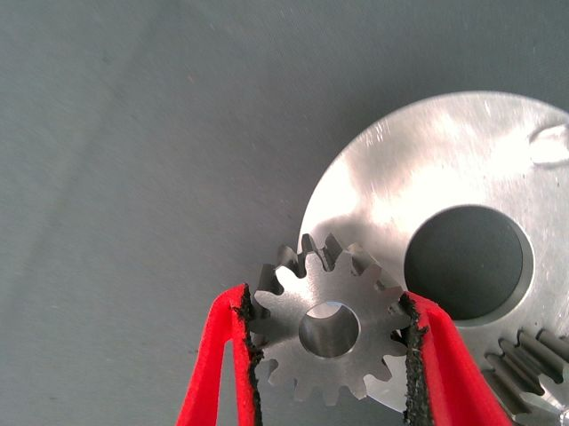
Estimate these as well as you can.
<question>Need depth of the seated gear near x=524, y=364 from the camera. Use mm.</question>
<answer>About 124 mm.</answer>
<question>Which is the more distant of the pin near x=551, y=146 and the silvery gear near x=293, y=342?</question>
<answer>The pin.</answer>
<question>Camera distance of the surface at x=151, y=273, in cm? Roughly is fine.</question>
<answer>About 16 cm.</answer>
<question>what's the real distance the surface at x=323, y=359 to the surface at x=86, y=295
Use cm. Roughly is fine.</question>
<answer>About 13 cm.</answer>
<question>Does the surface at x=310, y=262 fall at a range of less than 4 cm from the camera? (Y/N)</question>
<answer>N.</answer>
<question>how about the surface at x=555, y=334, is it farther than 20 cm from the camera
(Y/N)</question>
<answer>N.</answer>
